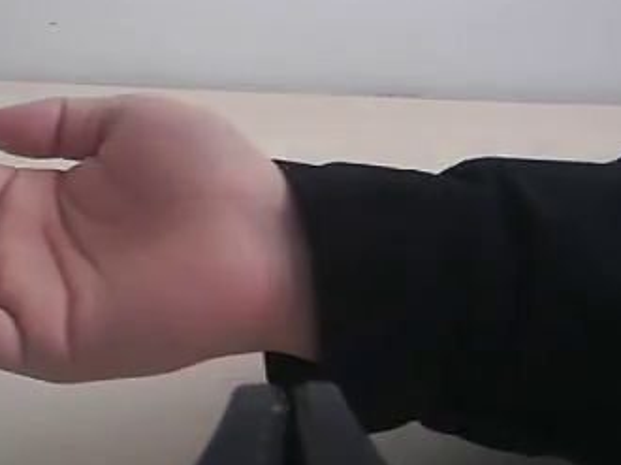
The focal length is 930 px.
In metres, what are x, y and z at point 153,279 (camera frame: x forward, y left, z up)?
(0.247, 0.042, -0.013)

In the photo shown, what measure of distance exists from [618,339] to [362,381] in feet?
0.23

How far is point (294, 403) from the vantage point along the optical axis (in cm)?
11.0

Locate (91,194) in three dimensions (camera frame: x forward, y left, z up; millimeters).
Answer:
(260, 62, 11)

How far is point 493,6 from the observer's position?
65.2 cm

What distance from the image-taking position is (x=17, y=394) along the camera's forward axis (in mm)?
387

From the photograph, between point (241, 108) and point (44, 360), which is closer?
point (44, 360)

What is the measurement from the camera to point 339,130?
0.62 m

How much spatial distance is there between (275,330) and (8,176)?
0.09 metres

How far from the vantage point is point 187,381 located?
0.40 metres

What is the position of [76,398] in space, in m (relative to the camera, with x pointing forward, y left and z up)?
(0.389, 0.098, -0.069)

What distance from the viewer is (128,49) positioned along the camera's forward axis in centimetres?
64.8

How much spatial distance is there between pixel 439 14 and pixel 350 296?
1.448 feet

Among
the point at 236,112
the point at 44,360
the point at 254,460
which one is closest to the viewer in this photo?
the point at 254,460

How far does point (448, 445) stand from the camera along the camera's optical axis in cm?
38.7

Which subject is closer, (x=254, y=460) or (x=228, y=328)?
(x=254, y=460)

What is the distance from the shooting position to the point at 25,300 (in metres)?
0.25

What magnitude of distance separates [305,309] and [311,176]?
38 millimetres

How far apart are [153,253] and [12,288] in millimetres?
39

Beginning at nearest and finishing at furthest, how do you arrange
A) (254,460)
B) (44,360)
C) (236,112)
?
(254,460) → (44,360) → (236,112)

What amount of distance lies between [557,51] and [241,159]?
481 millimetres

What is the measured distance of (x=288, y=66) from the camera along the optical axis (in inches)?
26.29

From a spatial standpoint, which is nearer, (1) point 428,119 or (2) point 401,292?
(2) point 401,292
